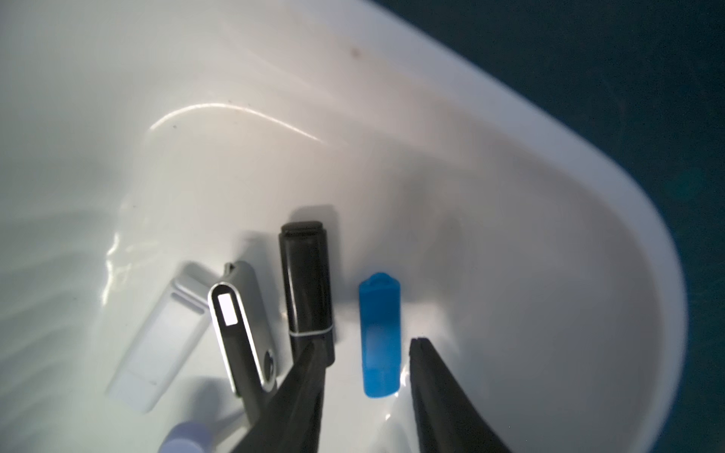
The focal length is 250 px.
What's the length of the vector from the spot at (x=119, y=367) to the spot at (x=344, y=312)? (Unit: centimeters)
~9.1 cm
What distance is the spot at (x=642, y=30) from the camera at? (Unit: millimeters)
~104 mm
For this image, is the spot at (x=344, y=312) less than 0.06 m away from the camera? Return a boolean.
false
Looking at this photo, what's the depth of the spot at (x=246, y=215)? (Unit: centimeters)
~9.6 cm
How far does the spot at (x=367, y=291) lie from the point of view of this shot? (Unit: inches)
~3.9 in
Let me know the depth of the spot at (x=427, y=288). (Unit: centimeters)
~11.3 cm
